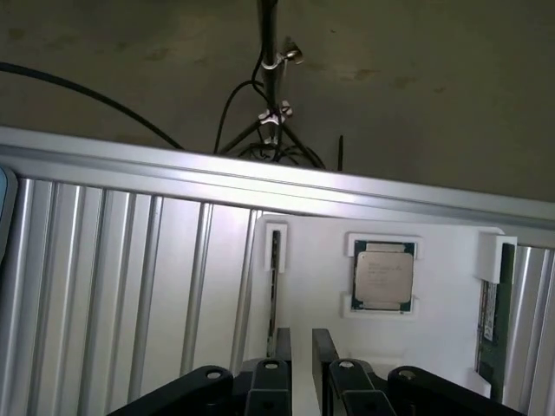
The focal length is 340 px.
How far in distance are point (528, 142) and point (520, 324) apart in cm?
112.3

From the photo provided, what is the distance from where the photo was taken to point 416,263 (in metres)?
0.262

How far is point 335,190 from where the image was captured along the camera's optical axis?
0.891 ft

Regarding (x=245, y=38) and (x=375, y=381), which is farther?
(x=245, y=38)

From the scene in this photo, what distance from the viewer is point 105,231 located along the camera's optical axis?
0.882ft

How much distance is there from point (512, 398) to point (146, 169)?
35.0cm

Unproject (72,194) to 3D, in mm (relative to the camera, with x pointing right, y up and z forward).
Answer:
(-160, 14, 266)

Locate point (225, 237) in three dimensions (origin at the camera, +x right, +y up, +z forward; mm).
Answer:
(-40, -20, 270)

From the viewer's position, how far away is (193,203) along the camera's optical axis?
268 millimetres

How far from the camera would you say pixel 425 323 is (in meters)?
0.264

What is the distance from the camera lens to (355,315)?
10.06 inches

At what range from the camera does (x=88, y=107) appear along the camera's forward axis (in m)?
1.102

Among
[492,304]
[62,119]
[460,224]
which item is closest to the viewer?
[492,304]

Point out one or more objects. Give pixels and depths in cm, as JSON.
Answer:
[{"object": "processor chip", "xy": [383, 276], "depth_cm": 25.0}, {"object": "ram", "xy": [488, 321], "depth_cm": 25.3}, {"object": "white holder", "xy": [325, 260], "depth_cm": 26.3}]

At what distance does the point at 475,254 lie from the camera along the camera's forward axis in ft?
0.859

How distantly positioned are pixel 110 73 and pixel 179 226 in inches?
41.91

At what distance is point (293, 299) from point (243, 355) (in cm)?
6.3

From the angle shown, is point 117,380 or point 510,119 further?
point 510,119
